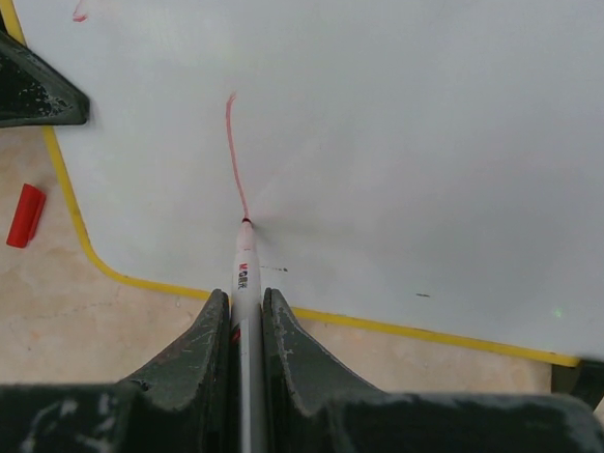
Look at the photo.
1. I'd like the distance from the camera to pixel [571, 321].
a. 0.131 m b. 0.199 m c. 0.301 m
b
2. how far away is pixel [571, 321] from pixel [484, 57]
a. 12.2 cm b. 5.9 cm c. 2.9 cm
a
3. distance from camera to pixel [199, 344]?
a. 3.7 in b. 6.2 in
a
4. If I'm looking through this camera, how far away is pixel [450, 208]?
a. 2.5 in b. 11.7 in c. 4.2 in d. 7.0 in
d
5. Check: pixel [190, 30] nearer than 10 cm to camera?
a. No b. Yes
a
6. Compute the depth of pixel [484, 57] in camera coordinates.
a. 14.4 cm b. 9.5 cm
a
